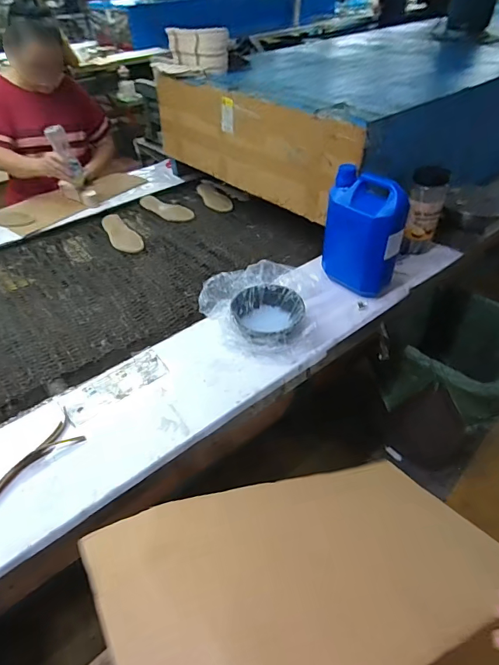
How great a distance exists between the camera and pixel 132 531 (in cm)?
45.2

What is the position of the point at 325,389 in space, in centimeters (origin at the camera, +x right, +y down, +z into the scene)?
(27.3, 20.8, 143.1)

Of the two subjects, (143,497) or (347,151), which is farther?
(143,497)

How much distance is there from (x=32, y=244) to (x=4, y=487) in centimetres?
95.5

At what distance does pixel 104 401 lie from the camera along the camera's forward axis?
806 mm

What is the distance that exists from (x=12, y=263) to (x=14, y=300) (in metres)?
0.221

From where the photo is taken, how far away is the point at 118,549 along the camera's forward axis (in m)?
0.428

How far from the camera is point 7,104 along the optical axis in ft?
4.956

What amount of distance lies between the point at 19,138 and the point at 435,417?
6.038ft

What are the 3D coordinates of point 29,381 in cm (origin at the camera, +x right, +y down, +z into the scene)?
(-50.0, 11.5, 89.7)

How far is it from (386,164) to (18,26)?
4.168ft

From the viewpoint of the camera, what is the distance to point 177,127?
152.9 cm

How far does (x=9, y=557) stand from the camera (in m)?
0.600

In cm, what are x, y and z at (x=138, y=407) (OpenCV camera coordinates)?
(-22.5, 15.5, 79.6)

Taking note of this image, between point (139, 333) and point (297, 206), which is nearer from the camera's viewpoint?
point (139, 333)

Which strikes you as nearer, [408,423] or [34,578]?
[34,578]

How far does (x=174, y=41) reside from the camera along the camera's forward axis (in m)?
1.541

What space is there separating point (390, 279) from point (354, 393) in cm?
77.1

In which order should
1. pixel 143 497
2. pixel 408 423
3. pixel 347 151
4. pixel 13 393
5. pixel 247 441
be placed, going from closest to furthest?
1. pixel 13 393
2. pixel 347 151
3. pixel 143 497
4. pixel 247 441
5. pixel 408 423

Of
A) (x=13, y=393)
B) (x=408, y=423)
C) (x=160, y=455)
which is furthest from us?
(x=408, y=423)

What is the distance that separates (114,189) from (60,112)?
352mm

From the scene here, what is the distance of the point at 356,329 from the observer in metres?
0.954

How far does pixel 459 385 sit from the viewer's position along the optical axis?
1152 millimetres
